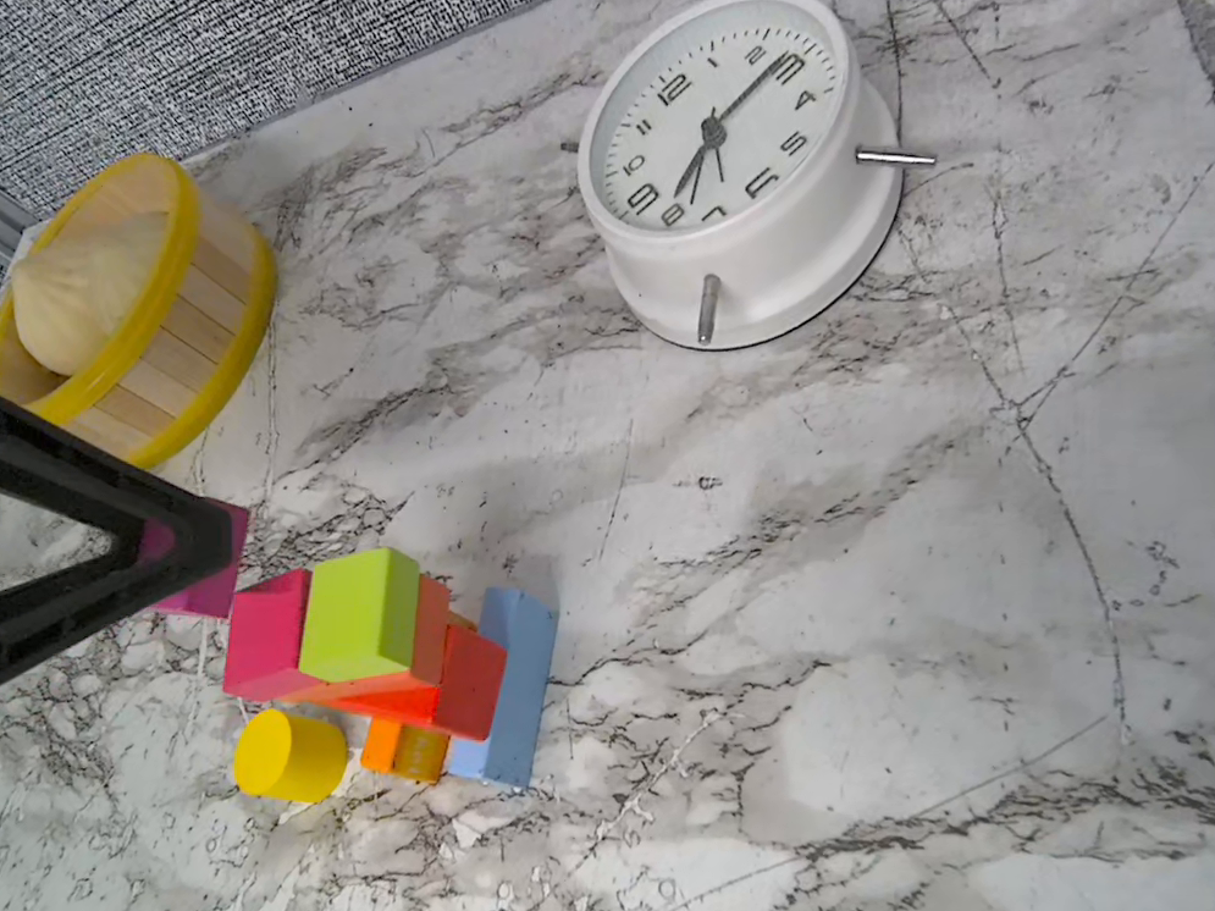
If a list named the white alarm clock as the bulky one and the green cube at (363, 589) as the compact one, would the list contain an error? no
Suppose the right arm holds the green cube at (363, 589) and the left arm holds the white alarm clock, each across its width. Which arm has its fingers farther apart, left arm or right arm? left arm
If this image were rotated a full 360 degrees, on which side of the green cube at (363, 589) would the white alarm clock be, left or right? right
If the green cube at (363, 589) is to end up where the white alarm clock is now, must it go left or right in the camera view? right
